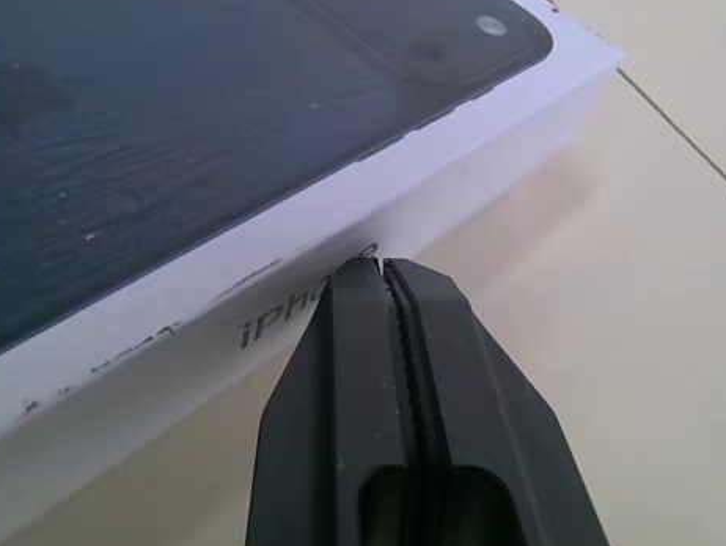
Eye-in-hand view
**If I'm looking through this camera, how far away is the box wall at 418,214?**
4.3 inches or so.

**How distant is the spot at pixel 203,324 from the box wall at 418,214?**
About 1.8 inches.

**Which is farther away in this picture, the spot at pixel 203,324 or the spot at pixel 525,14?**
Farther: the spot at pixel 525,14

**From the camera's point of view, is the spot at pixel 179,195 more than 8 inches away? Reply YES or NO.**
NO

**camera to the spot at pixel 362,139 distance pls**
The camera is 3.9 inches from the spot at pixel 362,139.

